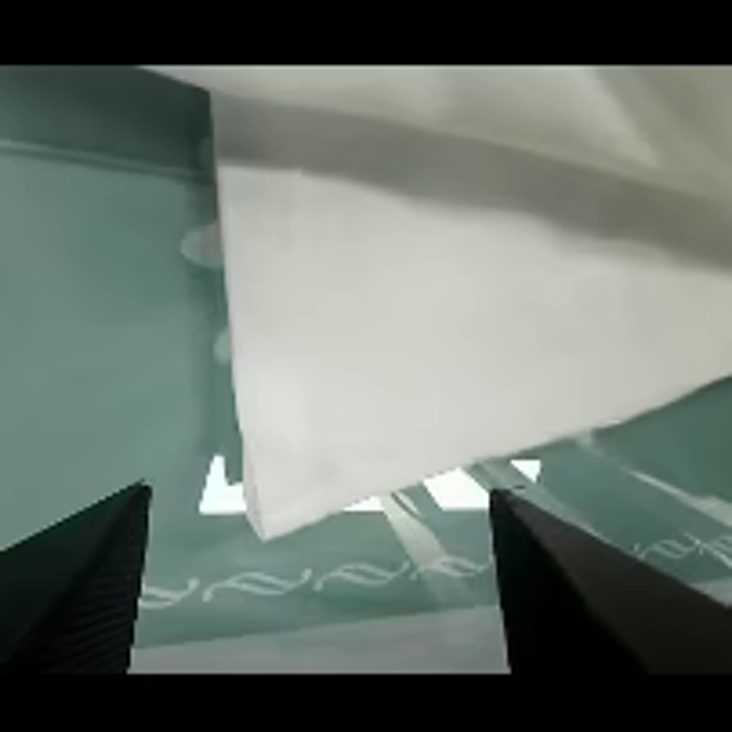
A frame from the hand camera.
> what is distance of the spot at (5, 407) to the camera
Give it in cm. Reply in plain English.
About 19.8 centimetres.
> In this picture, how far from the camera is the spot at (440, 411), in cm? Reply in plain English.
Depth: 25.4 centimetres.
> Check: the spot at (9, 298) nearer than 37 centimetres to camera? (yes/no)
yes
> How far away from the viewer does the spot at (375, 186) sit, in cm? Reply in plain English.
21.2 centimetres.
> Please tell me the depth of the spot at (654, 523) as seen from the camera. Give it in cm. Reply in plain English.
It's about 33.3 centimetres away.
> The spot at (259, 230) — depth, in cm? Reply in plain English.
Depth: 20.2 centimetres.
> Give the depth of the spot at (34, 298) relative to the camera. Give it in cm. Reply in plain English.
It's about 18.7 centimetres away.
